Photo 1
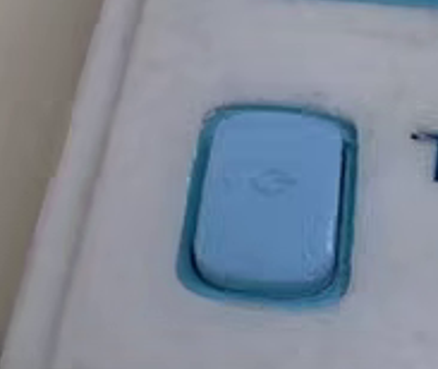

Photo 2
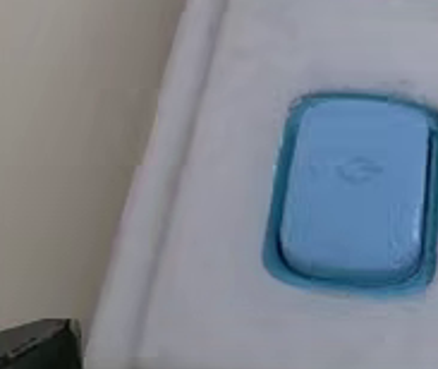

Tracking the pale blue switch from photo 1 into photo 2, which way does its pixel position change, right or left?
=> right
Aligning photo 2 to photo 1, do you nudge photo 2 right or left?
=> left
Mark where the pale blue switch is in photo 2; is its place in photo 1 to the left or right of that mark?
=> left
